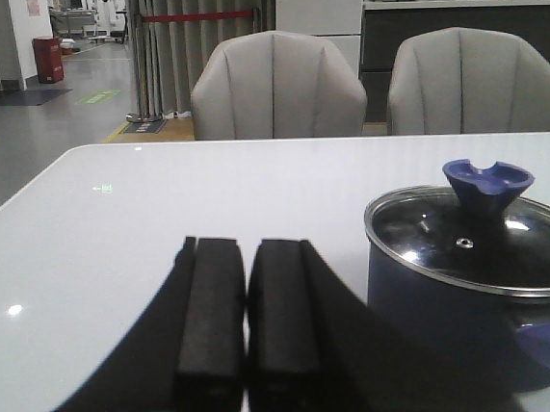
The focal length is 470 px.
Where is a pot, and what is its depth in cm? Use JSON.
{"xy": [464, 258], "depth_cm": 32.3}
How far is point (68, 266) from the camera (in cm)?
49.8
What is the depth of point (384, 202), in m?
0.426
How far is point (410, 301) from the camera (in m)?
0.335
